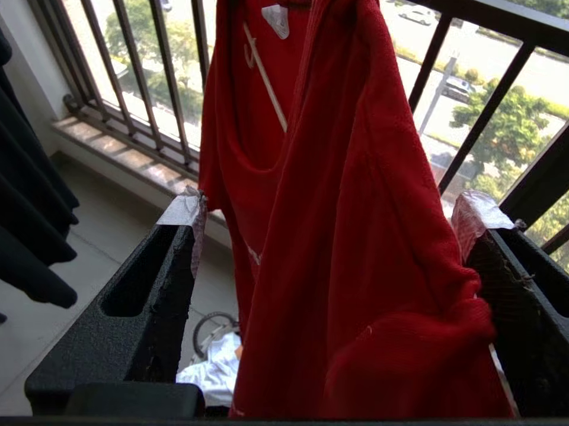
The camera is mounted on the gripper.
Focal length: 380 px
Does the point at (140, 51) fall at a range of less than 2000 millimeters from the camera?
yes
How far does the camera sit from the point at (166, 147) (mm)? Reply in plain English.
The depth of the point at (166, 147) is 1370 millimeters.
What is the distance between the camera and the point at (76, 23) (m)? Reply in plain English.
Measured from the camera, the point at (76, 23) is 1.207 meters away.
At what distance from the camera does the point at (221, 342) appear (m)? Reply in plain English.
The point at (221, 342) sits 1.009 meters from the camera.
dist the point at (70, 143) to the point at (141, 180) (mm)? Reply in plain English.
The distance separating the point at (70, 143) and the point at (141, 180) is roughly 381 millimeters.
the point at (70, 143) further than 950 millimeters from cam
yes
